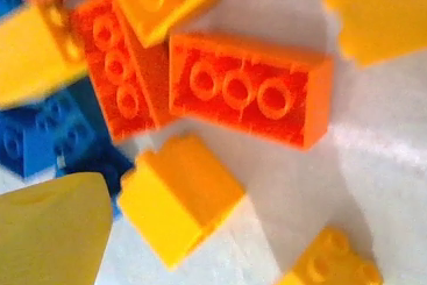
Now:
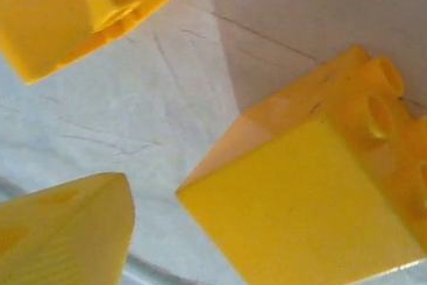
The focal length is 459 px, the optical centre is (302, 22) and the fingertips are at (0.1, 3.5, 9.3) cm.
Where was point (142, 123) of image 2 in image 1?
[232, 284]
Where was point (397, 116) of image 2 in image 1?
[341, 264]
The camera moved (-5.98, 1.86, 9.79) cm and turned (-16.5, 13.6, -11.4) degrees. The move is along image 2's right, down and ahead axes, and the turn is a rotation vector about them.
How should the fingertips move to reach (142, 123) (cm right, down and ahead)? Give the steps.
In image 1: (232, 284)
Lens distortion: small
Corrected for the turn = (232, 284) rotated by (16.5, -13.6, 11.4) degrees = (91, 115)
Parallax in x = 91 - 142 = -51 px
Pixels from centre = 91 - 302 = -211 px
Depth = (focal length * move right - pixels from centre * move ahead) / parallax = (459 * (-5.98) - (-211) * 9.79) / (-51) = (-2744.82 - (-2065.69)) / (-51) = -679.13 / (-51) = 13.3 cm
Right of the camera = (x - centre x) * depth / focal length = (142 - 302) * 13.3 / 459 = -4.6 cm
Down from the camera = (y - centre y) * depth / focal length = (123 - 22) * 13.3 / 459 = 2.9 cm
Offset = (right, down, depth) - fingertips = (-4.6, 2.9, 13.3) - (0.1, 3.5, 9.3) = (-4.7, -0.6, 4.0) cm
Between the fingers? no
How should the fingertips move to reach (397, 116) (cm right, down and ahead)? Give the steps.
In image 1: (341, 264)
Lens distortion: small
Corrected for the turn = (341, 264) rotated by (16.5, -13.6, 11.4) degrees = (200, 109)
Parallax in x = 200 - 397 = -197 px
Pixels from centre = 200 - 302 = -102 px
Depth = (focal length * move right - pixels from centre * move ahead) / parallax = (459 * (-5.98) - (-102) * 9.79) / (-197) = (-2744.82 - (-998.58)) / (-197) = -1746.24 / (-197) = 8.9 cm
Right of the camera = (x - centre x) * depth / focal length = (397 - 302) * 8.9 / 459 = 1.8 cm
Down from the camera = (y - centre y) * depth / focal length = (116 - 22) * 8.9 / 459 = 1.8 cm
Offset = (right, down, depth) - fingertips = (1.8, 1.8, 8.9) - (0.1, 3.5, 9.3) = (1.7, -1.7, -0.4) cm
Between the fingers? maybe
